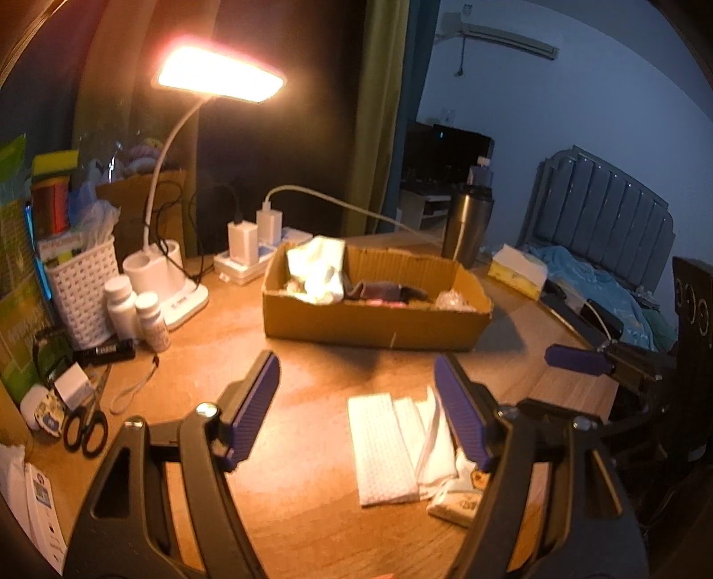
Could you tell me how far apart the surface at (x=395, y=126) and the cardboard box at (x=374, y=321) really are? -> 98.3 centimetres.
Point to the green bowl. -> No green bowl in view, so I can't say.
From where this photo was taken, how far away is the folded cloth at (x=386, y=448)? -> 19.6 centimetres.
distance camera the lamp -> 31.3 centimetres.
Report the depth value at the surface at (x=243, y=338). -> 29.1 centimetres.
